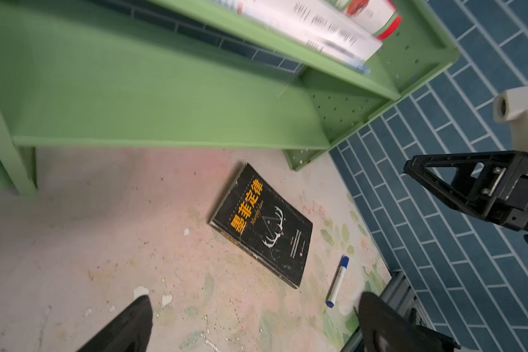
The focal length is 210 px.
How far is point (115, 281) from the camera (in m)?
0.275
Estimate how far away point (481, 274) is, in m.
0.537
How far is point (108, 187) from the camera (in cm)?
31.5
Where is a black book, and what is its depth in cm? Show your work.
Pixel: (255, 217)
Opposite edges: (227, 193), (307, 252)
Apparent size = √((307 - 227)² + (252 - 193)²) = 99 px
Actual size ≈ 21.5 cm
Distance = focal length × actual size / apparent size = 210 × 21.5 / 99 = 45.6 cm
